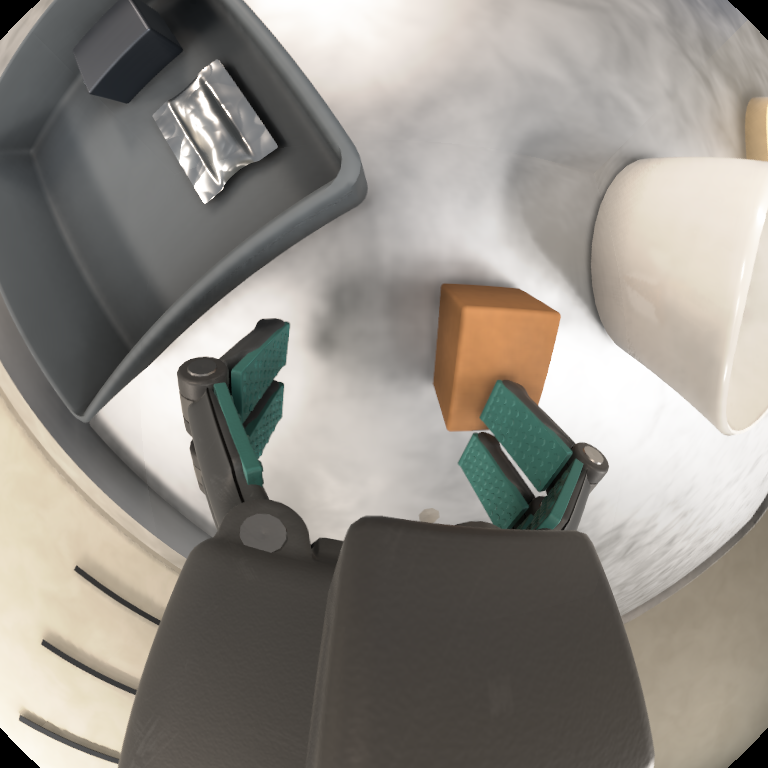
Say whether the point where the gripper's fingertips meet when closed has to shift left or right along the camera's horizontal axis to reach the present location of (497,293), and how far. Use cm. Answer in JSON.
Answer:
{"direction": "right", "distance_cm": 4.9}

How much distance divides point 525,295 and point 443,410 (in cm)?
6.9

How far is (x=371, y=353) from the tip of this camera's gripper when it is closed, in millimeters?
44

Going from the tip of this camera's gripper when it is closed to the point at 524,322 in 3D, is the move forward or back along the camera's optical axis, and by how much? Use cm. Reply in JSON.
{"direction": "back", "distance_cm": 2.2}

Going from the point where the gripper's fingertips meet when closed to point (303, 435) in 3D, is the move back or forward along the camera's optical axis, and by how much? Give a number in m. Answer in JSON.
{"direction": "forward", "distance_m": 0.061}

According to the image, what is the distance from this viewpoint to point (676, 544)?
39.5 centimetres

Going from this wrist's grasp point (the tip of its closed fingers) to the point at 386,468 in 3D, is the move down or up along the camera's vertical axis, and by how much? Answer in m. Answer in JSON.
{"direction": "down", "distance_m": 0.051}

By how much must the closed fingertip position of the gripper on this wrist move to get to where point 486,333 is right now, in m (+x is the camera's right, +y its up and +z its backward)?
(0.036, 0.029, 0.019)

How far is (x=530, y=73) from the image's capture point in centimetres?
8.9

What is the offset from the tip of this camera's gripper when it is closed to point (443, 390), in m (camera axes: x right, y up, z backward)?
(0.025, 0.006, -0.013)

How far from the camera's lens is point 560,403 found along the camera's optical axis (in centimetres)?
19.0

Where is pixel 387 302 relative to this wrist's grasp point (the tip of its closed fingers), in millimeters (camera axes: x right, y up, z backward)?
(-2, 51, -19)

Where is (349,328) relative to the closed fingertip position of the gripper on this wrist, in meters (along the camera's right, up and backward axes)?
(-0.022, 0.038, -0.026)

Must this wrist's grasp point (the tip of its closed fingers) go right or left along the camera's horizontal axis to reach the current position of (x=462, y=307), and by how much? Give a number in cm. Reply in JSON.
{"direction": "right", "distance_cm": 2.6}

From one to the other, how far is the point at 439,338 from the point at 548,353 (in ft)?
0.18

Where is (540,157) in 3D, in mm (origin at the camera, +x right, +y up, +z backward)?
(80, 116, -115)

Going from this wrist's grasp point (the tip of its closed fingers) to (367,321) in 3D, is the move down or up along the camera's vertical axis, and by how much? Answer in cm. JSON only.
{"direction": "up", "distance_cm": 4.2}

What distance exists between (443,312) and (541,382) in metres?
0.06

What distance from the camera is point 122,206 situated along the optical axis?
0.11 meters

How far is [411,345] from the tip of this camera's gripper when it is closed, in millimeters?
45
